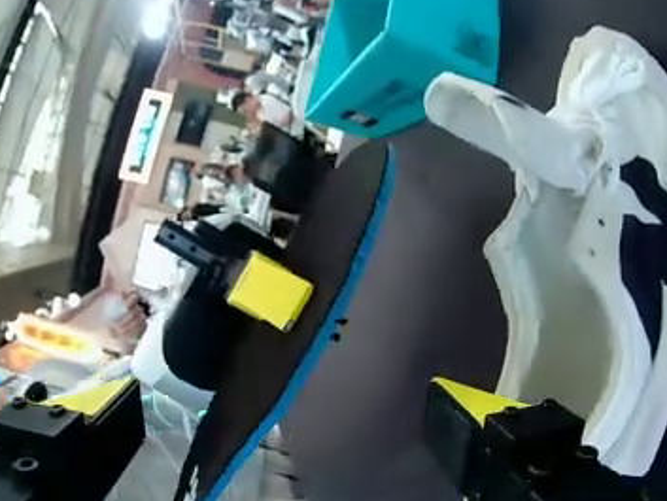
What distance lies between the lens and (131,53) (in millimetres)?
5771

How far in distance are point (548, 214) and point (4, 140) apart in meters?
7.179

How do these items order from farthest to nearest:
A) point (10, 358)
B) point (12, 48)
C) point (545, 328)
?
point (12, 48) → point (10, 358) → point (545, 328)

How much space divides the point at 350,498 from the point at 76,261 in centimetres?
797.2

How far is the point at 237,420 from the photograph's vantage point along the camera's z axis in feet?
0.514

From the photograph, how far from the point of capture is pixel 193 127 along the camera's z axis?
21.086ft

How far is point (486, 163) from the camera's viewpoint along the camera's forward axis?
39.4 cm

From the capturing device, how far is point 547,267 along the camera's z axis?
0.645ft

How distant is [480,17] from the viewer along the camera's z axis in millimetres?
375

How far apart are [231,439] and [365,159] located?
0.462 feet

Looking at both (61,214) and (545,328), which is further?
(61,214)

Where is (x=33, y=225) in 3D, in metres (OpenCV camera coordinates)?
(-5.395, -0.419, 5.699)

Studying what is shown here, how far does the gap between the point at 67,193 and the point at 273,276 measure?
25.224 ft

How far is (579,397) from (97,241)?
8035 mm

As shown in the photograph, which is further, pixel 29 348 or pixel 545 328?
pixel 29 348

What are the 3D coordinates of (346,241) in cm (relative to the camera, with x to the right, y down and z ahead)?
(0.5, -0.4, 15.2)

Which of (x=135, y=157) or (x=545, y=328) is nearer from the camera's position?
(x=545, y=328)

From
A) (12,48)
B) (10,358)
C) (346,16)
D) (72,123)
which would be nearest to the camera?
(346,16)

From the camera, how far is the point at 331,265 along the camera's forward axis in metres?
0.153

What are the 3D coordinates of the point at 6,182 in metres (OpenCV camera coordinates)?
(-5.423, -1.128, 4.936)

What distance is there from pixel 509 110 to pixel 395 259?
0.420 m

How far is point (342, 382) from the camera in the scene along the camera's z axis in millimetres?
614

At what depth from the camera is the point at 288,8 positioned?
3704 millimetres
